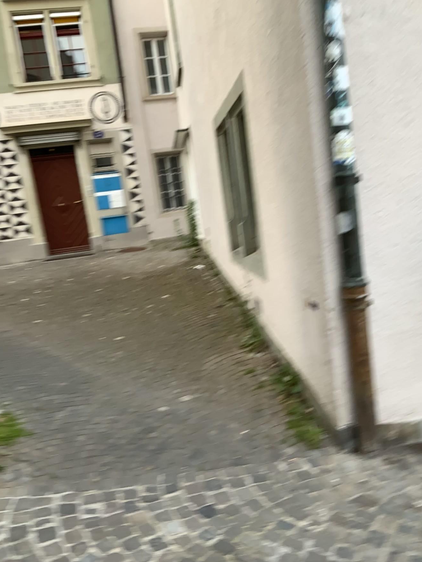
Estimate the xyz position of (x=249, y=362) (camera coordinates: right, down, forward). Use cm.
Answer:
(32, 67, 423)

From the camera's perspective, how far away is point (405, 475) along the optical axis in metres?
2.48

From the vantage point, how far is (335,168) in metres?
2.52

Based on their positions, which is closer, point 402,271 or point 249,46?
point 402,271

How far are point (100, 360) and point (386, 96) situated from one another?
329 cm

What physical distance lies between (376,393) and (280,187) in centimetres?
142

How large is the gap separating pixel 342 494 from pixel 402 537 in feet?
1.18

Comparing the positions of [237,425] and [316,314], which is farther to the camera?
[237,425]

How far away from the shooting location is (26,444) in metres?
3.05

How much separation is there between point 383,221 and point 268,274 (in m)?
1.68

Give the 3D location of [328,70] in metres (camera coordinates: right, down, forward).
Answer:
(0.56, -1.01, 2.48)

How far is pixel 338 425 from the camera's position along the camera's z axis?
9.30 ft

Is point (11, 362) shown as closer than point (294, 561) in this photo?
No

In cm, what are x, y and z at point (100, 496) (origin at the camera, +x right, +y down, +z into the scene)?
(-53, 104, 246)

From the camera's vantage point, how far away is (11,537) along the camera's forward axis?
2208 millimetres

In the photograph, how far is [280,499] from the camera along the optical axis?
7.73 ft

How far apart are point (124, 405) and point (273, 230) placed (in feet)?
5.44

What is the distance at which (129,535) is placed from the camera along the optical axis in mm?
2171

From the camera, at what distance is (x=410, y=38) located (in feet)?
8.39

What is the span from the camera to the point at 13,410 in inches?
142

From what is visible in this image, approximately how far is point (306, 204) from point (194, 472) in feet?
5.10

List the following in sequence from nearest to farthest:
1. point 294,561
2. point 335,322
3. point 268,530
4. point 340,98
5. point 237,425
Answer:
point 294,561 → point 268,530 → point 340,98 → point 335,322 → point 237,425

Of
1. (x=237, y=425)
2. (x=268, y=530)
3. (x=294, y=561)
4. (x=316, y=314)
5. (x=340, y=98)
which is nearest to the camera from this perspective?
(x=294, y=561)
